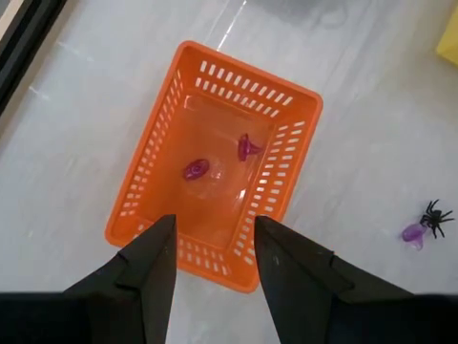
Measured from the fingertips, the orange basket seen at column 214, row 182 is 16cm away.
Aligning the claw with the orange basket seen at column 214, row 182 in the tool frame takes 1cm to the right and 4cm down.
